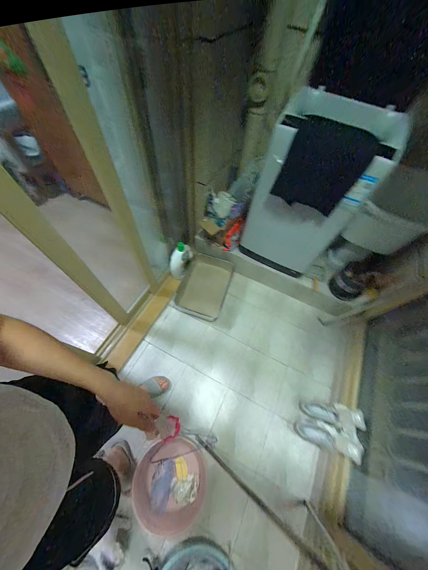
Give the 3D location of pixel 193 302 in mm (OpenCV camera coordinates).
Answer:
(-159, 135, 1524)

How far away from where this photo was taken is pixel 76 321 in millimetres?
1457

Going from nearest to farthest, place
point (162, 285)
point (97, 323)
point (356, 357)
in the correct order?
point (356, 357), point (97, 323), point (162, 285)

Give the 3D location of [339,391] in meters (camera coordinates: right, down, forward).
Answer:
(0.753, 0.639, 1.202)

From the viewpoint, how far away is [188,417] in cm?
114.9

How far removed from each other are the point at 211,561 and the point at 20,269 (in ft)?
7.234

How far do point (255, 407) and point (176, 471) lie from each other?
0.531 m

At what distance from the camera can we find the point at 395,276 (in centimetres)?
118.1

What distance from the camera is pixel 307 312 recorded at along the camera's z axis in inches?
59.66

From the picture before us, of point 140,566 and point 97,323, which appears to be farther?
point 97,323

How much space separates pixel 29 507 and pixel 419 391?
1376mm

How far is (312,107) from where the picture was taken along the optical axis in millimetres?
982

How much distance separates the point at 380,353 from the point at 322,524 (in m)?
0.886

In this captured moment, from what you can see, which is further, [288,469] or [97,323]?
[97,323]

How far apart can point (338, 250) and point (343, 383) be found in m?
0.828

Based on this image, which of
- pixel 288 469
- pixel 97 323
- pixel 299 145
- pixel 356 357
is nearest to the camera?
pixel 299 145

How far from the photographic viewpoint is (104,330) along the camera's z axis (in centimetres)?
140.4

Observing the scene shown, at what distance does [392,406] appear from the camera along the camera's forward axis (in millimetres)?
963

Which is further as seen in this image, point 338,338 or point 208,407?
point 338,338

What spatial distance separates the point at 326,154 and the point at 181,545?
181.9 cm

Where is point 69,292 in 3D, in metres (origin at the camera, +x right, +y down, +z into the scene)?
(-1.135, 0.059, 1.572)

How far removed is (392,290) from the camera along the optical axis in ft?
3.925

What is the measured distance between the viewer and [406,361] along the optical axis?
104.5cm
